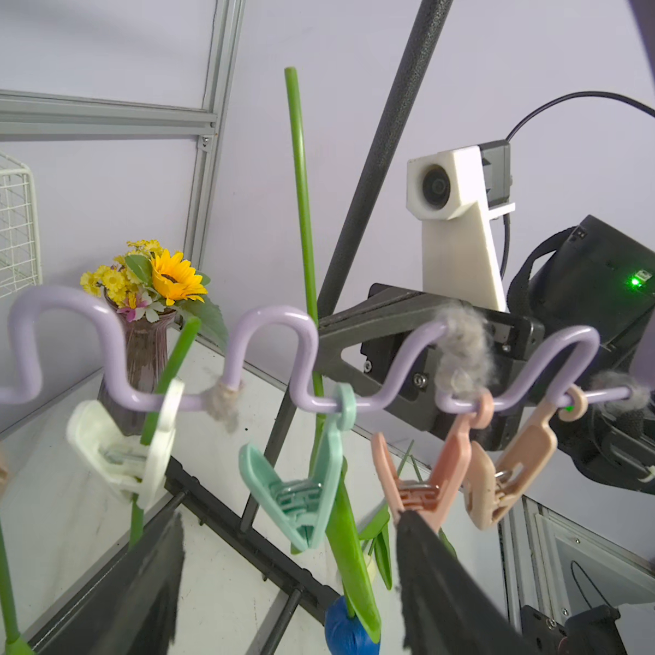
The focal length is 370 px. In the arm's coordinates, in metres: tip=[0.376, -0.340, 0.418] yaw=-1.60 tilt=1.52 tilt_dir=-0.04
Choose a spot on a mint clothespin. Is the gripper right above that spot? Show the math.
Mint clothespin: at (303, 487)
Spot straight below the gripper: below the image
Offset right in the image ≈ 0.009 m
Offset up in the image ≈ 0.029 m
Image right, in the arm's axes = (cos(yaw), sin(yaw)) = (cos(-1.60), sin(-1.60)) = (-0.029, -1.000)
Image up, in the arm's axes = (-sin(yaw), cos(yaw)) = (1.000, -0.029)
Move = offset right * image right + offset up * image up = 0.009 * (-0.029, -1.000) + 0.029 * (1.000, -0.029) = (0.029, -0.010) m
Target = tip + move = (0.376, -0.340) + (0.029, -0.010) = (0.405, -0.350) m
Distance to move = sqrt(0.029^2 + (-0.010)^2) = 0.031 m
Lined up (within 0.02 m)? 0.031 >= 0.02, so no
